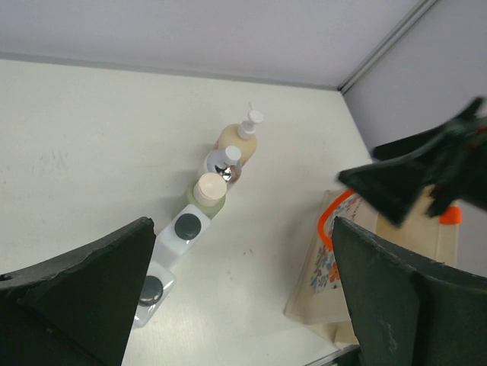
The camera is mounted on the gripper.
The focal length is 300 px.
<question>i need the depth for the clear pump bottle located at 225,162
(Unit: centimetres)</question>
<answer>about 51.7cm</answer>
